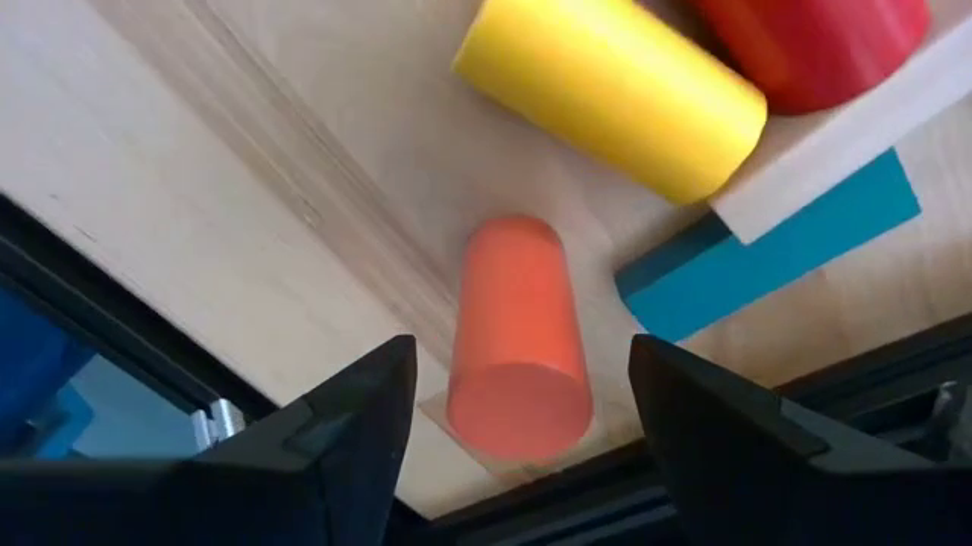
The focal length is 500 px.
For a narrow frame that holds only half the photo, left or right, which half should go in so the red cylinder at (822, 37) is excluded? left
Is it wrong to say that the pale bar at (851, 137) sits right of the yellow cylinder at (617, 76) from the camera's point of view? no
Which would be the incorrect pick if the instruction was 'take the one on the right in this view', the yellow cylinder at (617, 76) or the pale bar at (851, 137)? the yellow cylinder
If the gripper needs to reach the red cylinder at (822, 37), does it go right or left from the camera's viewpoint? right
